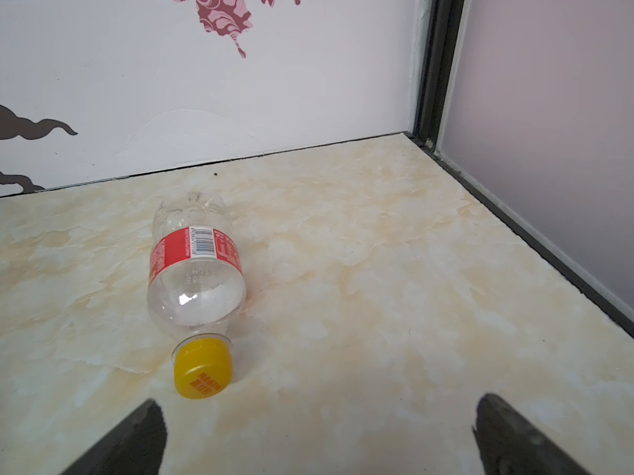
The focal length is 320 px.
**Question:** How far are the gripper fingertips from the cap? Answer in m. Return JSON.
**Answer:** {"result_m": 0.096}

